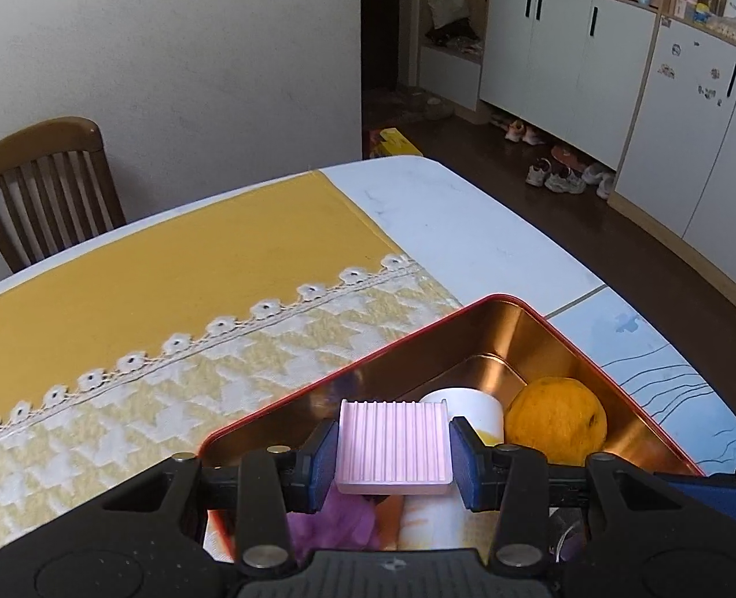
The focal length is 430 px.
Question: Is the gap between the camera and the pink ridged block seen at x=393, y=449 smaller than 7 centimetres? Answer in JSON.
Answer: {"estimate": false}

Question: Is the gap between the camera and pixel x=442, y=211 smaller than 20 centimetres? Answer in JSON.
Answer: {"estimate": false}

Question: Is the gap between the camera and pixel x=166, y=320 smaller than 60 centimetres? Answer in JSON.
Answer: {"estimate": true}

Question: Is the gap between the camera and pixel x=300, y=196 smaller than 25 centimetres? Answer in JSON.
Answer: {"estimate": false}

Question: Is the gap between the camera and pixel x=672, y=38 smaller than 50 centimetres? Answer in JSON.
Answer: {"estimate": false}

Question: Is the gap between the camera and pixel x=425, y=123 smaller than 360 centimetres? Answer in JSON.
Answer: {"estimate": true}

